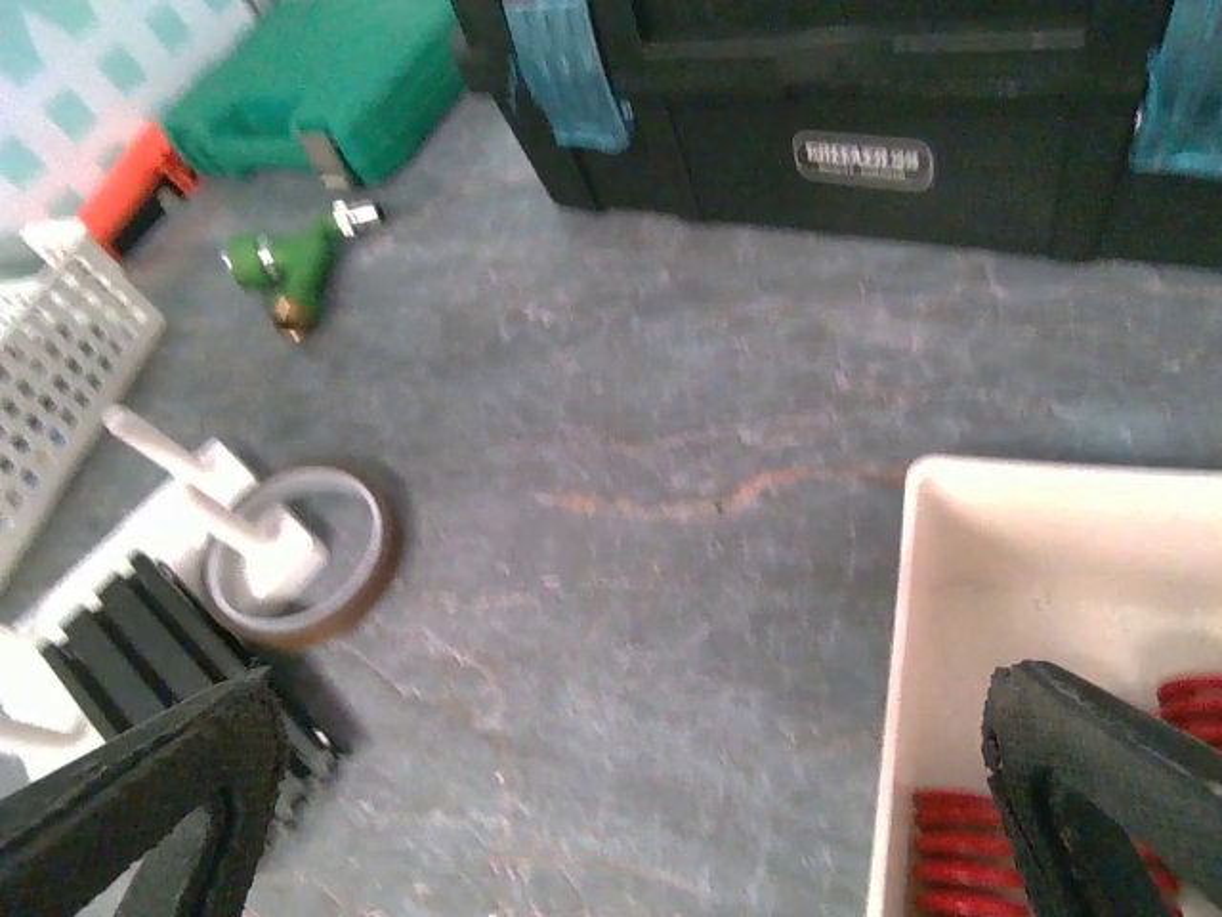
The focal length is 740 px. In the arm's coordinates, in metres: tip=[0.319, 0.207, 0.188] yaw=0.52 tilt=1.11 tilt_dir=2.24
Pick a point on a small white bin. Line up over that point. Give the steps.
Small white bin: at (1079, 568)
Where the gripper would land: (776, 871)
Error right in the picture ≈ 0.108 m
Error up in the picture ≈ 0.079 m
Picture right, in the arm's axes = (cos(yaw), sin(yaw)) = (cos(0.52), sin(0.52)) = (0.868, 0.497)
Picture up, in the arm's axes = (-sin(yaw), cos(yaw)) = (-0.497, 0.868)
Move = error right × picture right + error up × picture up = 0.108 × (0.868, 0.497) + 0.079 × (-0.497, 0.868) = (0.054, 0.122) m
New position = tip + move = (0.319, 0.207) + (0.054, 0.122) = (0.373, 0.329) m
Distance to move = √(0.054² + 0.122²) = 0.133 m
Lined up before moving (within 0.02 m)? 0.133 ≥ 0.02, so no
